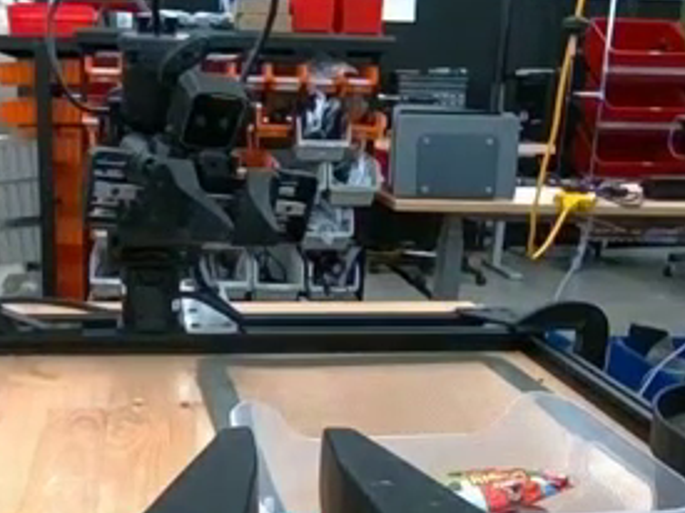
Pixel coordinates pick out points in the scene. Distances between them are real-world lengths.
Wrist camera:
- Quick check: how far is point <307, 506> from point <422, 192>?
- About 197.5 cm.
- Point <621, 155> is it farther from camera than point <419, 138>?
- Yes.
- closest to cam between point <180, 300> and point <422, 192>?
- Point <180, 300>.
